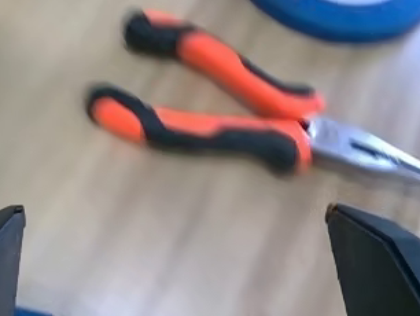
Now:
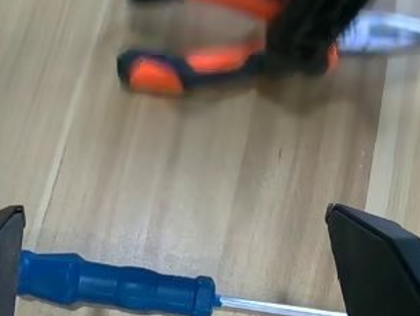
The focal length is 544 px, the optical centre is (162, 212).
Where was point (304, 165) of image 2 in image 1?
[325, 278]
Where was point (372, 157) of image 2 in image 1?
hidden
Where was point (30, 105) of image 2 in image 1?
[47, 142]
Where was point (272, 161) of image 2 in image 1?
[291, 265]
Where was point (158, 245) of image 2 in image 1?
out of view
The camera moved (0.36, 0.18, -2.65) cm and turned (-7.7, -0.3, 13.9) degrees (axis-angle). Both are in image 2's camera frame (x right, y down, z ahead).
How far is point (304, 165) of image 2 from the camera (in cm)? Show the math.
Same point in image 1: (325, 278)
Lens distortion: small
Without the rotation = (325, 278) rotated by (7.7, 0.3, -13.9) degrees = (330, 164)
Parallax in x = 330 - 304 = 26 px
Pixels from centre = 330 - 162 = 168 px
Depth = (focal length · move right - pixels from centre · move ahead) / parallax = (544 · 0.36 - 168 · (-2.65)) / 26 = (195.84 - (-445.2)) / 26 = 641.04 / 26 = 24.7 cm
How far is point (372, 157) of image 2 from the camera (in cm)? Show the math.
Same point in image 1: hidden, so can't triangulate
Depth ≈ 24.5 cm
